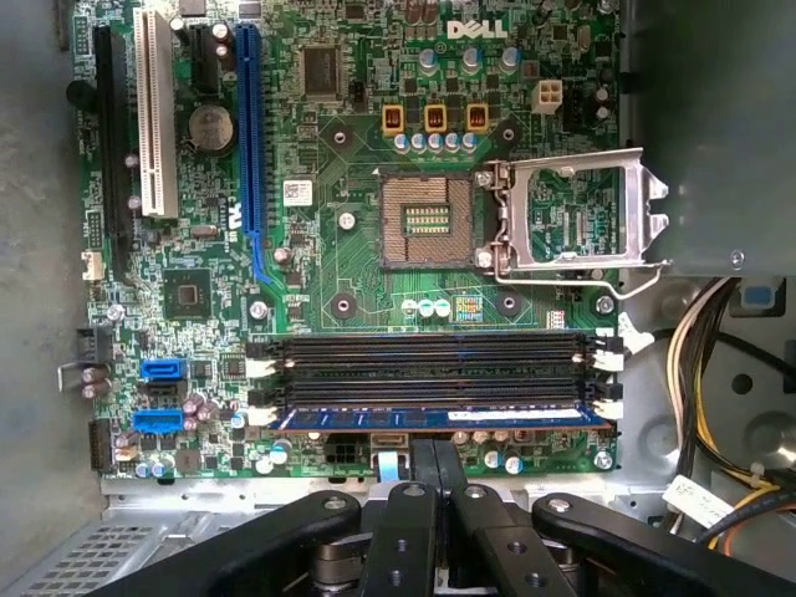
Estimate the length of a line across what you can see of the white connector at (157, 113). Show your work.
Real size ≈ 1.4 cm
Opposite edges: (139, 114), (173, 113)
Size in the image = sqrt((173 - 139)^2 + (114 - 113)^2) = 34 px
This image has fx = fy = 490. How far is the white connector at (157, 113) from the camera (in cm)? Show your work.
Distance from the camera = focal length * real size / size in the image = 490 * 1.4 / 34 = 20.2 cm
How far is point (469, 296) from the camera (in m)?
0.222
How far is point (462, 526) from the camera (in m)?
0.104
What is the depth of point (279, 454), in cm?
22.5
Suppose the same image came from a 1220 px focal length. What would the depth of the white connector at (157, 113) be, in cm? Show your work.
Distance from the camera = focal length * real size / size in the image = 1220 * 1.4 / 34 = 50.2 cm
